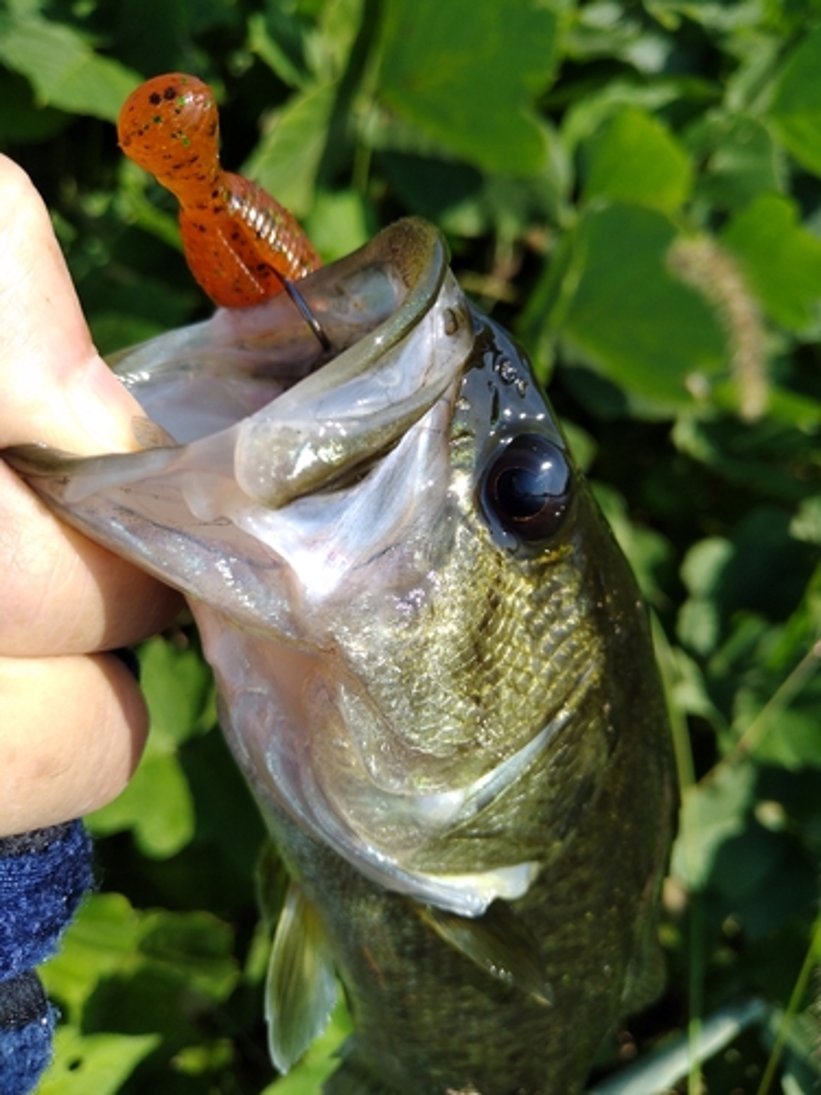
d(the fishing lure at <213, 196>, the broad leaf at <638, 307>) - 7.9in.
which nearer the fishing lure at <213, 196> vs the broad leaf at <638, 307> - The fishing lure.
